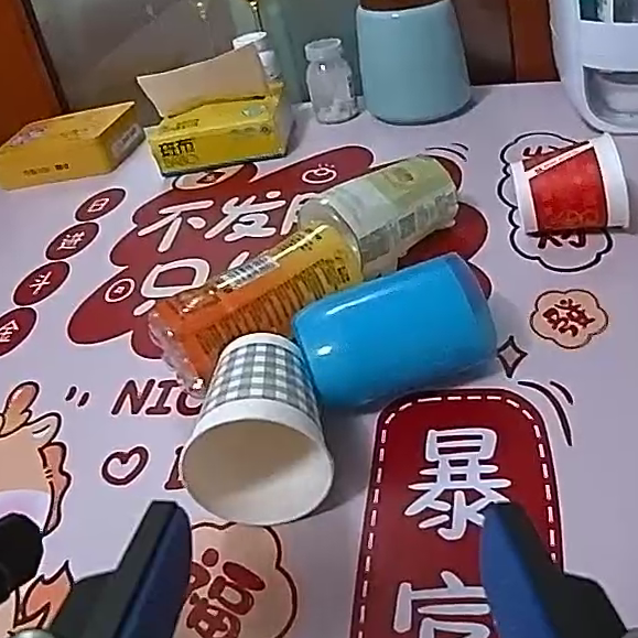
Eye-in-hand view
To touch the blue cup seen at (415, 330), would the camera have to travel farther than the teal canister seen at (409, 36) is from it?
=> No
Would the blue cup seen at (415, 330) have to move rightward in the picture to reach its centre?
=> No
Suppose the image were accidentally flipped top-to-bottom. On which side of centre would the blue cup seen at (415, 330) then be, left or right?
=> Right
